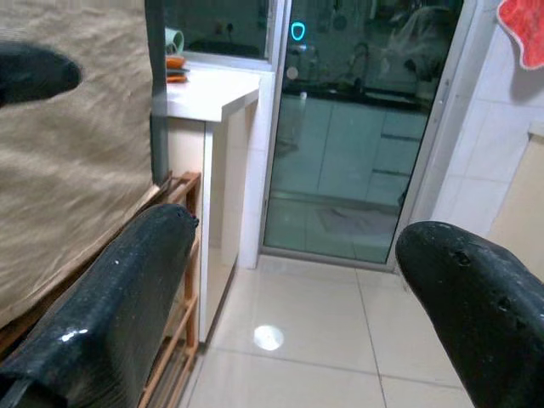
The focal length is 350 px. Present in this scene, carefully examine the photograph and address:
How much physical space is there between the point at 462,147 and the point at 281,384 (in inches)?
35.56

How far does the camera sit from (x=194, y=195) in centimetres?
77.4

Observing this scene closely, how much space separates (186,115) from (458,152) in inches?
33.77

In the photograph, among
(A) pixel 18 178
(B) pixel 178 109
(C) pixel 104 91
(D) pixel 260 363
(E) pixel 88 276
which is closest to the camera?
(E) pixel 88 276

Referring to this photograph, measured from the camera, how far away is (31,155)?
0.981 feet

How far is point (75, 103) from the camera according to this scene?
0.341 meters

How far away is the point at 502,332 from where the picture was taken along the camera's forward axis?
0.064 metres

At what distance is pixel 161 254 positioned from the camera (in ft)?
0.260

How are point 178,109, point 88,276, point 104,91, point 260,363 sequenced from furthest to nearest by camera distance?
point 260,363
point 178,109
point 104,91
point 88,276

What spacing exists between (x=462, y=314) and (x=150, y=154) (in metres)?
0.520

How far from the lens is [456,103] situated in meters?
1.087

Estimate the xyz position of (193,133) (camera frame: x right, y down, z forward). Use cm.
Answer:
(-17.7, -14.9, 74.4)

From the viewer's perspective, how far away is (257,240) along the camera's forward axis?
1.291m

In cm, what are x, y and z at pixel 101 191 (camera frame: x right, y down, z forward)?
(-20.5, -1.2, 40.4)

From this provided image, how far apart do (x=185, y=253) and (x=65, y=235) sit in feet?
1.057

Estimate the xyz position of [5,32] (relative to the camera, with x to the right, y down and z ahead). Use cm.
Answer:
(-20.7, -13.0, 26.2)

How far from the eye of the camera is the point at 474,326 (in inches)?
2.82

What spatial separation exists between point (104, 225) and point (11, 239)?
0.125 meters

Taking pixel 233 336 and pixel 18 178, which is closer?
pixel 18 178

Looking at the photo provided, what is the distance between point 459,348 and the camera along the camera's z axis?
77 millimetres

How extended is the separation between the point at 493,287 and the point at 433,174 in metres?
1.229

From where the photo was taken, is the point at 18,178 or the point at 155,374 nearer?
the point at 18,178

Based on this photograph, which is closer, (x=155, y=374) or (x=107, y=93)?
(x=107, y=93)
